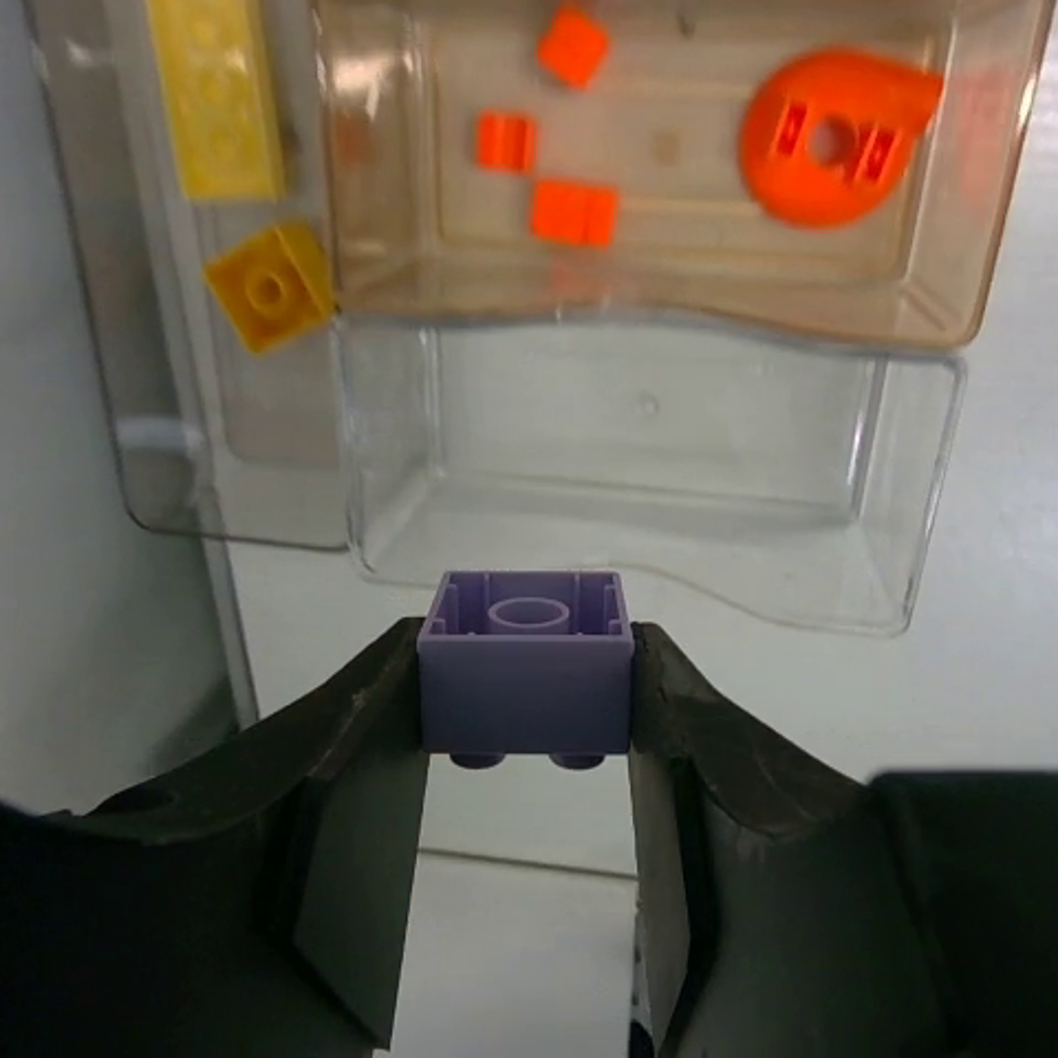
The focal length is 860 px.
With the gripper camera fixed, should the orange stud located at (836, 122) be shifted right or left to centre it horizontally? Left.
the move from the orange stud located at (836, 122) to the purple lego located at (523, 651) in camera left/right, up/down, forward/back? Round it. Left: 8 centimetres, then down: 13 centimetres, then back: 10 centimetres.
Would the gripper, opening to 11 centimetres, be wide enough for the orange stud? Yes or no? Yes.
